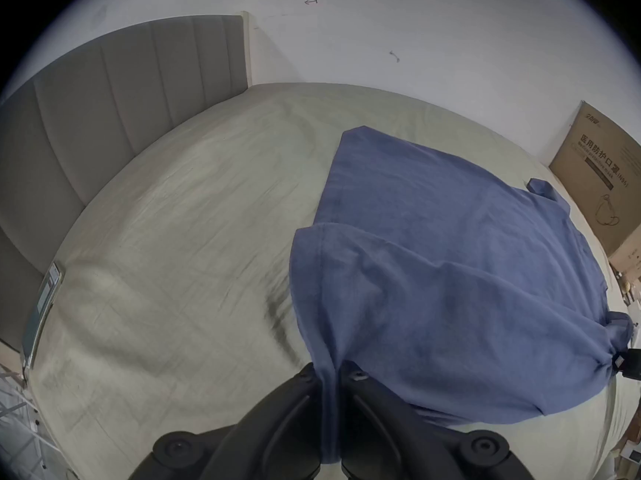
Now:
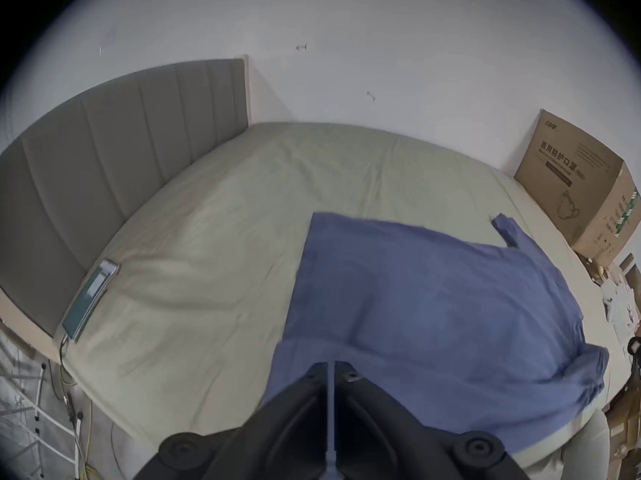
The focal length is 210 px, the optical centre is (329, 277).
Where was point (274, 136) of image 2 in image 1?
[274, 95]
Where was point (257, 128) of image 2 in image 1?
[258, 88]
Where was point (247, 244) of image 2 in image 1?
[196, 243]
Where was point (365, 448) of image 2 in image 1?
on the gripper
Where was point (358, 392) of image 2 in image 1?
on the gripper
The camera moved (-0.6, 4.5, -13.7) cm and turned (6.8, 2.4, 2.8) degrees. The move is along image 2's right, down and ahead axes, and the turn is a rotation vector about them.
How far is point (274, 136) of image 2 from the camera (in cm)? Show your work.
Match in image 1: (274, 95)
Lens distortion: too large to triangulate
Estimated depth ≈ 64.6 cm
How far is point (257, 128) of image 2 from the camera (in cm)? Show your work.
Match in image 1: (258, 88)
Lens distortion: too large to triangulate
Estimated depth ≈ 76.0 cm
